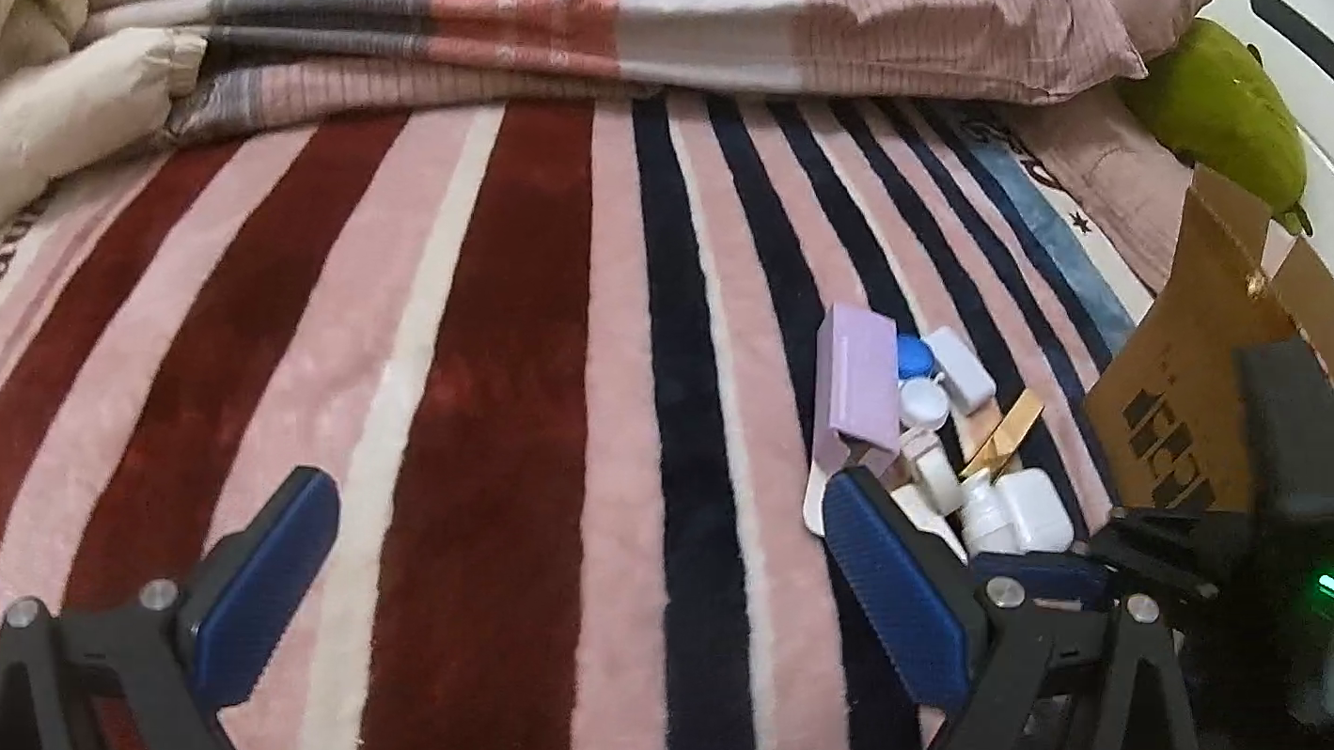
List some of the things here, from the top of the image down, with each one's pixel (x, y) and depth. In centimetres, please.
1. blue round container: [915, 359], 27.1 cm
2. purple box: [856, 401], 23.3 cm
3. white round container: [923, 404], 25.1 cm

